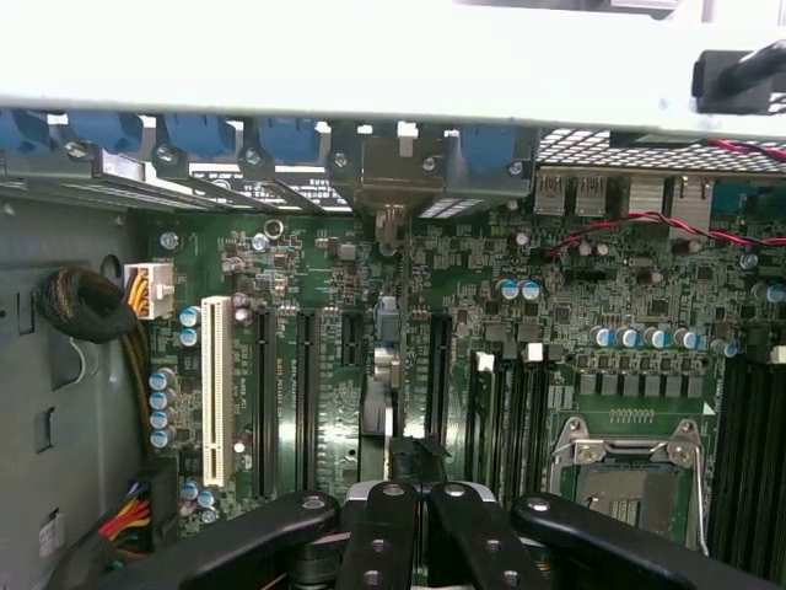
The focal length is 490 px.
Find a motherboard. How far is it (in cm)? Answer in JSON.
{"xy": [560, 371], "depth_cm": 23.1}
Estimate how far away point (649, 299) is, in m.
0.23
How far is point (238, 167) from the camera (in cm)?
11.4
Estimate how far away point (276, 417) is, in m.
0.23
